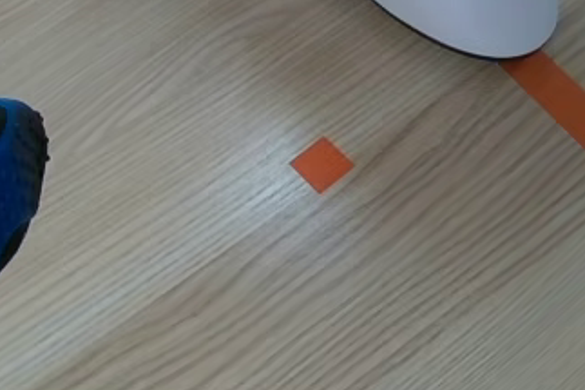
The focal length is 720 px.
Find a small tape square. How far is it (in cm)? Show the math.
Position in the image: (319, 164)
Endpoints: (305, 180), (338, 147)
Apparent size = √((338 - 305)² + (180 - 147)²) = 47 px
True size ≈ 2.0 cm
Depth = focal length × true size / apparent size = 720 × 2.0 / 47 = 30.6 cm
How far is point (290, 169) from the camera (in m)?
0.301
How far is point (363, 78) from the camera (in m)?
0.316
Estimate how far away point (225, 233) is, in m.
0.293
